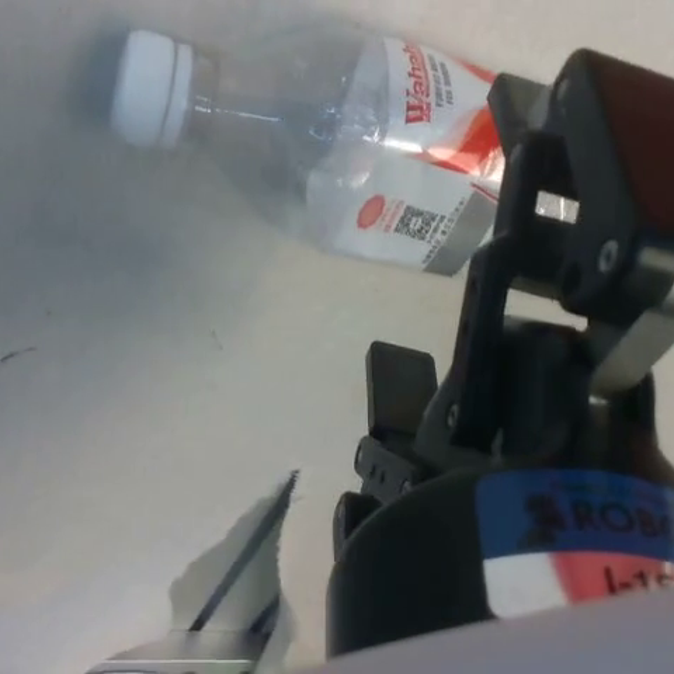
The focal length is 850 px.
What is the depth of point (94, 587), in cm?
46.6
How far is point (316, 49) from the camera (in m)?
0.280
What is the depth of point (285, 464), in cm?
43.2
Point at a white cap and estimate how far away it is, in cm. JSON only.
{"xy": [152, 87], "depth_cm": 24.1}
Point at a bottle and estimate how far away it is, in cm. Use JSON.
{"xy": [355, 134], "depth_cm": 24.9}
